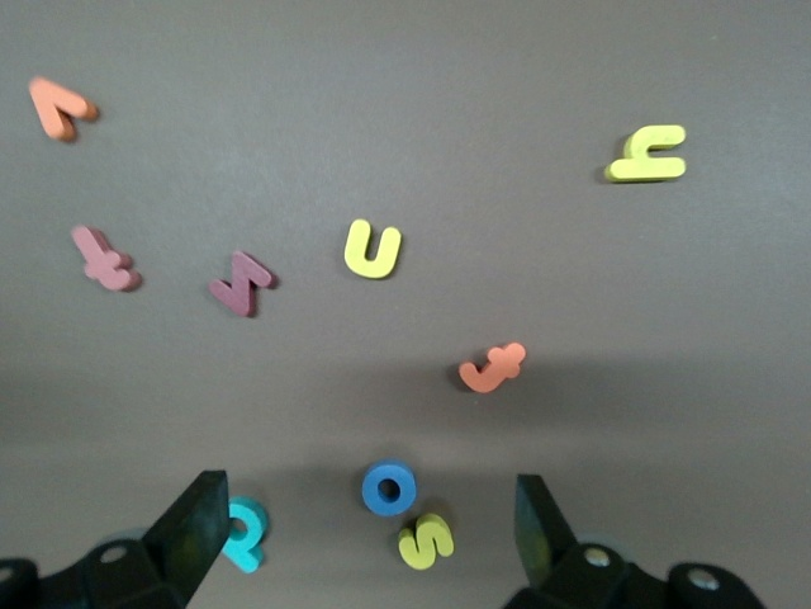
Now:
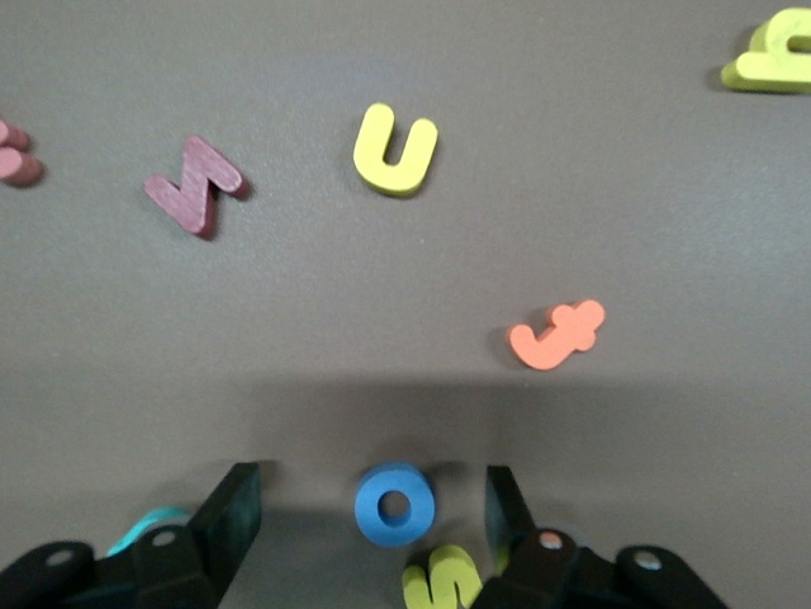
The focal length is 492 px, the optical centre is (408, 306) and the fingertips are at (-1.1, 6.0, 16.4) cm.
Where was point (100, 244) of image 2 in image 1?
[181, 325]
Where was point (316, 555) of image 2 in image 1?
[338, 523]
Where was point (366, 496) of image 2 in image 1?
[369, 484]
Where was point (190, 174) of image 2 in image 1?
[237, 276]
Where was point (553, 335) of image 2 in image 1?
[490, 368]
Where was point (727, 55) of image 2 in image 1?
[609, 156]
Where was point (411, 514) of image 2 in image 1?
[400, 493]
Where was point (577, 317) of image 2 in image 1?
[506, 355]
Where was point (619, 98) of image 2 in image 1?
[529, 195]
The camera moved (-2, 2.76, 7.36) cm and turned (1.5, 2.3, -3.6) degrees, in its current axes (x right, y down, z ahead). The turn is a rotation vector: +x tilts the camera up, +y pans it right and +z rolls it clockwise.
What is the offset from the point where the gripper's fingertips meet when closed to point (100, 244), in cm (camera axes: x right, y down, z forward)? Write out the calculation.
Match in image 1: (181, 325)
Lens distortion: small
With the camera's turn undone = (181, 325) rotated by (-1.5, -2.3, 3.6) degrees = (155, 323)
Shift in y = 323 - 244 = 79 px
Pixels from centre = 323 - 306 = 17 px
Depth = (focal length * move down - pixels from centre * move ahead) / shift = (492 * 2.76 - 17 * 7.36) / 79 = (1357.92 - 125.12) / 79 = 1232.8 / 79 = 15.6 cm
Right of the camera = (x - centre x) * depth / focal length = (100 - 408) * 15.6 / 492 = -9.8 cm
Down from the camera = (y - centre y) * depth / focal length = (244 - 306) * 15.6 / 492 = -2.0 cm
From the fingertips = (right, down, depth) - fingertips = (-9.8, -2.0, 15.6) - (-1.1, 6.0, 16.4) = (-8.7, -8.0, -0.8) cm
Would the fingertips close on that exact spot? no
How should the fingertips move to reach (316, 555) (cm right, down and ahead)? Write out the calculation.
Match in image 1: (338, 523)
Lens distortion: small
With the camera's turn undone = (338, 523) rotated by (-1.5, -2.3, 3.6) degrees = (303, 535)
Shift in y = 535 - 555 = -20 px
Pixels from centre = 535 - 306 = 229 px
Depth = (focal length * move down - pixels from centre * move ahead) / shift = (492 * 2.76 - 229 * 7.36) / (-20) = (1357.92 - 1685.44) / (-20) = -327.52 / (-20) = 16.4 cm
Right of the camera = (x - centre x) * depth / focal length = (316 - 408) * 16.4 / 492 = -3.1 cm
Down from the camera = (y - centre y) * depth / focal length = (555 - 306) * 16.4 / 492 = 8.3 cm
From the fingertips = (right, down, depth) - fingertips = (-3.1, 8.3, 16.4) - (-1.1, 6.0, 16.4) = (-2.0, 2.3, 0.0) cm
Would the fingertips close on that exact spot? no
